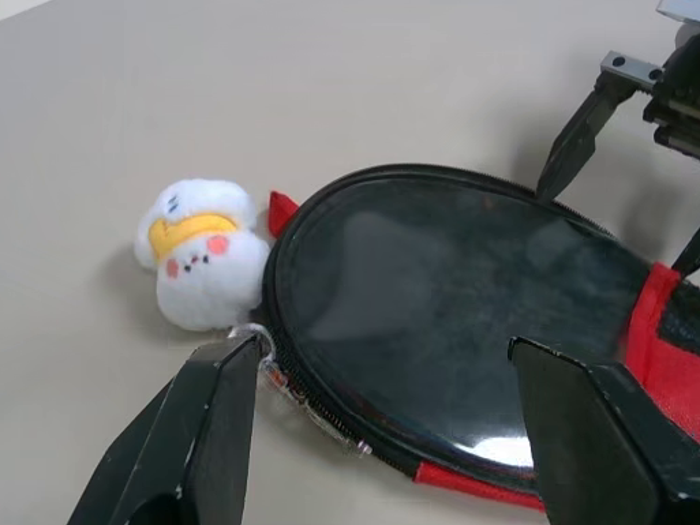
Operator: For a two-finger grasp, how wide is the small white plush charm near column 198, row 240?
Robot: 0.041 m.
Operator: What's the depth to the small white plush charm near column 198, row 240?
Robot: 0.196 m.
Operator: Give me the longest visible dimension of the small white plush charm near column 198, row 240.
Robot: 0.062 m.
